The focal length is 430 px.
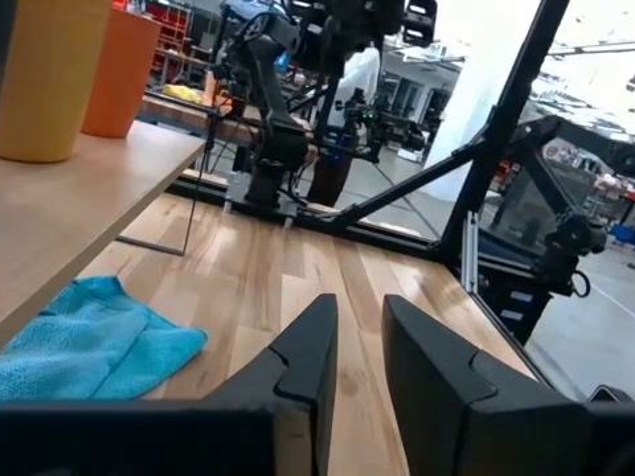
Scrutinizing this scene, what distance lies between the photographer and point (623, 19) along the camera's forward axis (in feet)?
13.439

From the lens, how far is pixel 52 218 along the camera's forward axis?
204 mm

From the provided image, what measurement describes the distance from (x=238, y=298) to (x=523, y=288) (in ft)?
1.994

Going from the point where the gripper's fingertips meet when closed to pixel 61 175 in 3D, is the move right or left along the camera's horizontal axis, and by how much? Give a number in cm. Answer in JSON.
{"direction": "left", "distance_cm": 16.6}

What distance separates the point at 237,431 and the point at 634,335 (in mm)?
3953

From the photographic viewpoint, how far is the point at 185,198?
739 mm

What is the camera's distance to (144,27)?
341 mm

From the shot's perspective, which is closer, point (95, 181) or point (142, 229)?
point (95, 181)

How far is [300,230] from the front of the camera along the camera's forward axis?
760 mm

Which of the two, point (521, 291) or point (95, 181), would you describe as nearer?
point (95, 181)

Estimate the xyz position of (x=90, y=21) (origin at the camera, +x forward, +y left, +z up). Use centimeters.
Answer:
(24.7, 13.0, 12.4)

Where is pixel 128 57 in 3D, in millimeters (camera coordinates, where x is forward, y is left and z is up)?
(345, 150, 144)

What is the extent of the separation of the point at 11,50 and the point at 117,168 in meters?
0.091

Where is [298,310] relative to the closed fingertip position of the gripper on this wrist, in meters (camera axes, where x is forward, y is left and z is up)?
(0.381, 0.034, -0.062)

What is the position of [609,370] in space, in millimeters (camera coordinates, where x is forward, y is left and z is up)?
(2602, -1823, -831)

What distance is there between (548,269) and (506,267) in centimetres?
10.2

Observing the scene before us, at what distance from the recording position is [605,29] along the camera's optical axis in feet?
13.798

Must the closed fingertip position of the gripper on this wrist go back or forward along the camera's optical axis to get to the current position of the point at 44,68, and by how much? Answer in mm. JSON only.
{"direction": "forward", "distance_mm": 130}

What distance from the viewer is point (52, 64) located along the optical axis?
0.241 metres

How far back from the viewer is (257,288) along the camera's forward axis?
0.510 meters

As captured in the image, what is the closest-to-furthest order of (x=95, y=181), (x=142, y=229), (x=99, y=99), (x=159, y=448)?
1. (x=159, y=448)
2. (x=95, y=181)
3. (x=99, y=99)
4. (x=142, y=229)

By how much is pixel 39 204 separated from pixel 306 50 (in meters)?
0.462

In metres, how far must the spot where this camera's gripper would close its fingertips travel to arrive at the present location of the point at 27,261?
0.138

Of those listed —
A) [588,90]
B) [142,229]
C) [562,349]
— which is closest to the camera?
[142,229]

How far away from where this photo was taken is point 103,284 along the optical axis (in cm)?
39.3

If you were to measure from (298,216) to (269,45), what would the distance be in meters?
0.283

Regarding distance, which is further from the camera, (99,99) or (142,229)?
(142,229)
